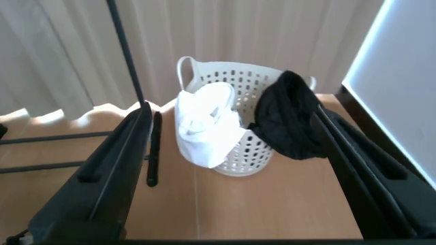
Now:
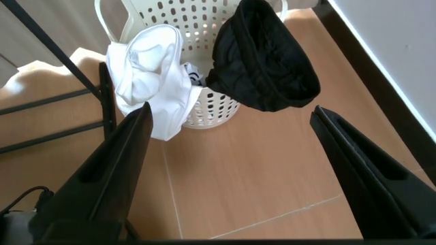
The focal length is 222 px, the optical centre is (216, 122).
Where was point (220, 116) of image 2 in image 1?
[252, 163]
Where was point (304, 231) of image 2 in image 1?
out of view
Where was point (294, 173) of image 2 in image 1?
[317, 232]
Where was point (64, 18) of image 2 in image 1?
[142, 75]
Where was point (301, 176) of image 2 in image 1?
[324, 236]
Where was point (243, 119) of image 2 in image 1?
[270, 174]
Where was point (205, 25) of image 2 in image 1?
[247, 93]
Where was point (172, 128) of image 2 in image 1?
[215, 158]
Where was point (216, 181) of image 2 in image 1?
[240, 226]
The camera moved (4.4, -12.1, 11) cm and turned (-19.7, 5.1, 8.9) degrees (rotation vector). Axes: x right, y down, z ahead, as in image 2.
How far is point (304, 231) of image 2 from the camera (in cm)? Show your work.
Match in image 1: out of view, so can't triangulate
Depth ≈ 64.6 cm
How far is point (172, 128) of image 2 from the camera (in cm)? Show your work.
Match in image 1: (215, 158)
Lens distortion: small
Corrected for the turn = (215, 158) rotated by (19.7, -5.1, -8.9) degrees = (195, 82)
Disparity in y = 82 − 128 = -46 px
Pixels from centre = 82 − 122 = -40 px
Depth = (focal length × move down − pixels from centre × move ahead) ÷ disparity = (222 × (-12.1) − (-40) × 11) ÷ (-46) = (-2686.2 − (-440)) ÷ (-46) = -2246.2 ÷ (-46) = 48.8 cm
